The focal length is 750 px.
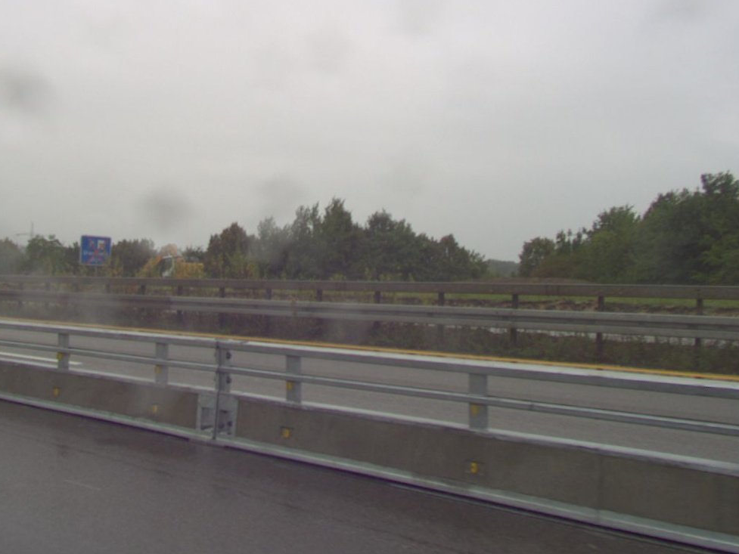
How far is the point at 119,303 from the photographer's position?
58.6 ft

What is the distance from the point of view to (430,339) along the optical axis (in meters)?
14.1

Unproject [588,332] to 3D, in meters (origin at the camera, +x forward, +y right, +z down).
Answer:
(12.77, 3.38, 0.84)

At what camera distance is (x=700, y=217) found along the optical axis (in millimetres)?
55334

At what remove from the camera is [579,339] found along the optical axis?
1294 centimetres

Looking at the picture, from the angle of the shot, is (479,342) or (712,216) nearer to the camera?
(479,342)

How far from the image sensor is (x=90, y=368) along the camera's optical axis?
33.7ft

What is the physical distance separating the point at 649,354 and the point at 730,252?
4404cm

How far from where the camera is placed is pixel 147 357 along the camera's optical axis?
11.5 metres

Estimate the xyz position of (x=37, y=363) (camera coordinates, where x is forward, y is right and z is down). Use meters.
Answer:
(10.64, -4.94, 1.26)

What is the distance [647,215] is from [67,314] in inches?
2088

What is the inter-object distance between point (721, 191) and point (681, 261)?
212 inches

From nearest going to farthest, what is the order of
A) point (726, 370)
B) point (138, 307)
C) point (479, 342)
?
1. point (726, 370)
2. point (479, 342)
3. point (138, 307)

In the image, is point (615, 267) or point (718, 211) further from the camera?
point (615, 267)

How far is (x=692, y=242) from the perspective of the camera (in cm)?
5434

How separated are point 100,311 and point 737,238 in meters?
43.7

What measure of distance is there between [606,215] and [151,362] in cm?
7269

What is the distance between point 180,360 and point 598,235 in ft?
218

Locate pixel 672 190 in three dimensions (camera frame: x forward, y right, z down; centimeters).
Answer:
(6194, 2237, -641)

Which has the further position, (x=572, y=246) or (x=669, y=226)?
(x=572, y=246)

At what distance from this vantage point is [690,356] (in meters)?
11.6

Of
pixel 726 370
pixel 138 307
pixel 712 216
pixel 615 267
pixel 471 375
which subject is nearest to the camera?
pixel 471 375

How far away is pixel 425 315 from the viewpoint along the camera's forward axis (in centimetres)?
1359
